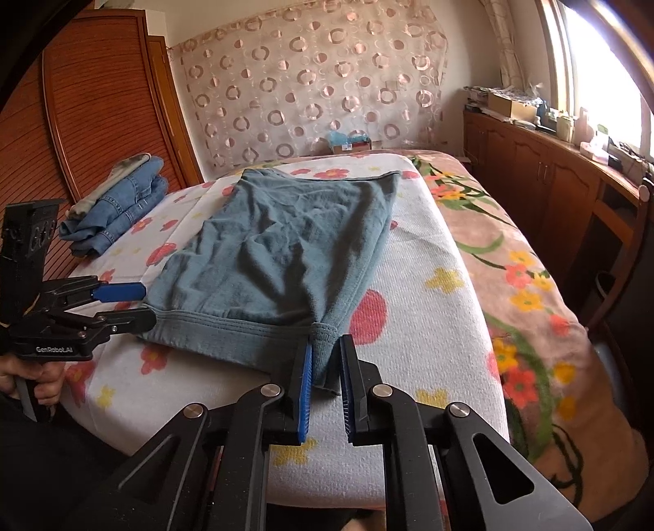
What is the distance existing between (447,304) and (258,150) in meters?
2.533

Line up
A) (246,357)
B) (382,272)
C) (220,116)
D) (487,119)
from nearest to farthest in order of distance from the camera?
(246,357)
(382,272)
(487,119)
(220,116)

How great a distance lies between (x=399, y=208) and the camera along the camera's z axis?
272 millimetres

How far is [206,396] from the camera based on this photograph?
135 millimetres

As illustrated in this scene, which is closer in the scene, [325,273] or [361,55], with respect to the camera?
[325,273]

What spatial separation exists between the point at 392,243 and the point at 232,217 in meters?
0.192

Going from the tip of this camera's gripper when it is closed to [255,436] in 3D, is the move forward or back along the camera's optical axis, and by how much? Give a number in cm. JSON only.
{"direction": "back", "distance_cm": 7.2}

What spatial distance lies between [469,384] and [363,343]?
6.9cm

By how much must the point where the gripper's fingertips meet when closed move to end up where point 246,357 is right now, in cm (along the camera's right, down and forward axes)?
(-5.0, 1.4, 1.5)

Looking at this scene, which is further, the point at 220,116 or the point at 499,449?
the point at 220,116

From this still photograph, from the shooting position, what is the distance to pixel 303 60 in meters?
1.628

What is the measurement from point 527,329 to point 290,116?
2.357 m

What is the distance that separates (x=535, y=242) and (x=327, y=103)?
1.967 metres

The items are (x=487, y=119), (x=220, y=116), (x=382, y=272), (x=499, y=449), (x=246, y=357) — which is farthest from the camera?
(x=220, y=116)

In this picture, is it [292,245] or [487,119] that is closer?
[292,245]

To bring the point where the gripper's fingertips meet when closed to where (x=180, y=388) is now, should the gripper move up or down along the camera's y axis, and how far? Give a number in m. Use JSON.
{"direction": "down", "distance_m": 0.040}

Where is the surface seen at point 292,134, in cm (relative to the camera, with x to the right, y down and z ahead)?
(-33.4, -130.6, 211.5)

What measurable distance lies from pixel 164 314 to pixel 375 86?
2.336 m

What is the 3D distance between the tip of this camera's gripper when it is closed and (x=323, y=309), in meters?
0.034

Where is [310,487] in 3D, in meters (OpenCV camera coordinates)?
(-0.008, 0.102, 0.092)

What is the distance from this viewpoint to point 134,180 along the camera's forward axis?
426 millimetres

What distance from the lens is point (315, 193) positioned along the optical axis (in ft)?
1.018

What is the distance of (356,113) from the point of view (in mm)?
1932

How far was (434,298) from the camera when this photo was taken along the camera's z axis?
6.64 inches

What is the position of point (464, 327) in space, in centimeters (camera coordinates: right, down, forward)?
(8.7, 3.3, 14.5)

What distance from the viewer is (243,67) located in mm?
1674

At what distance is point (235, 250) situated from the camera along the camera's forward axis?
239mm
